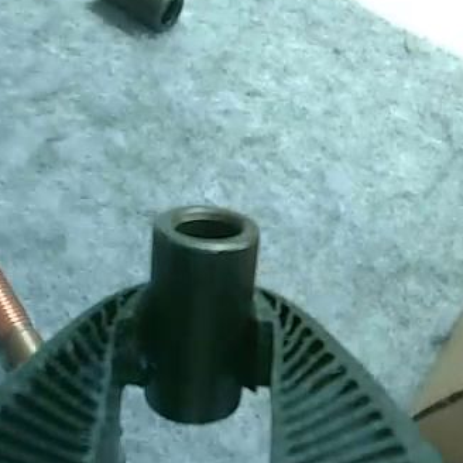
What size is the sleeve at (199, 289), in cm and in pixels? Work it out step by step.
Real span ≈ 3.9 cm
Edge pixels: (199, 206), (199, 424)
Span in the image = 424 − 206 = 218 px
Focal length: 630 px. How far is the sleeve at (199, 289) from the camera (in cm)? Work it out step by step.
Depth = focal length × real span / span in the image = 630 × 3.9 / 218 = 11.3 cm
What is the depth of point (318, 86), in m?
0.249
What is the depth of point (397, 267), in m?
0.213
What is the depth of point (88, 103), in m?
0.233
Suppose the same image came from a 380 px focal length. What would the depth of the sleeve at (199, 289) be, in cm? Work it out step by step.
Depth = focal length × real span / span in the image = 380 × 3.9 / 218 = 6.8 cm
